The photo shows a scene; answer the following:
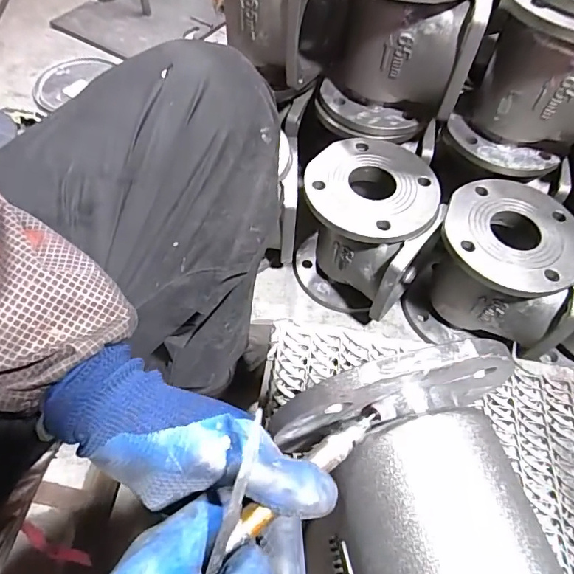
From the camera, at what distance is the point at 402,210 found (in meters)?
0.583

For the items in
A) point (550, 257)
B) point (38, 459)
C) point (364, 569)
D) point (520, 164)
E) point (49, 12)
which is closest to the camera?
point (364, 569)

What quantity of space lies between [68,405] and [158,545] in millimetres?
85

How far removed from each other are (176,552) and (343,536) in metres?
0.131

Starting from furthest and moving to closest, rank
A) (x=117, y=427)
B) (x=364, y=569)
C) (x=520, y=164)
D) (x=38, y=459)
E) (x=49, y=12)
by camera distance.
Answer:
(x=49, y=12), (x=520, y=164), (x=38, y=459), (x=364, y=569), (x=117, y=427)

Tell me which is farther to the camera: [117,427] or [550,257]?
[550,257]

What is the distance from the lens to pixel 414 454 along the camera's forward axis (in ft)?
0.878

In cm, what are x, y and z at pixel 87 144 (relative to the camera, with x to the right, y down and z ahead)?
(-12.4, -8.9, 28.3)

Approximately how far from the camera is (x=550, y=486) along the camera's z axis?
415 mm

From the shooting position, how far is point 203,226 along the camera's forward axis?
321mm

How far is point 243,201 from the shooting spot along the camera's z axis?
324 millimetres

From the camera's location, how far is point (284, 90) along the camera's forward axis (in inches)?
26.88

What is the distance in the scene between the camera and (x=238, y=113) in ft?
0.970

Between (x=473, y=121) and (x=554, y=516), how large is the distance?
1.655 feet

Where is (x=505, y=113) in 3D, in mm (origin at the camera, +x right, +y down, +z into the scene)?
(281, -224, 584)

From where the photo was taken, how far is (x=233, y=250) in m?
0.331

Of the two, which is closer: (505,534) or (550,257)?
(505,534)

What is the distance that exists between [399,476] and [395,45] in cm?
51.5

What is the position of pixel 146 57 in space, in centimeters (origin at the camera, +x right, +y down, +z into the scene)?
(-8.9, -14.5, 28.7)

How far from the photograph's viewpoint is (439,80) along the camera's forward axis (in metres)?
0.586

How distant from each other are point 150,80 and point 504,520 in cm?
33.1

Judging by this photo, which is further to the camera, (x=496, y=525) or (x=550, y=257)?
(x=550, y=257)

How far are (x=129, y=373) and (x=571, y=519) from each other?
0.403 meters
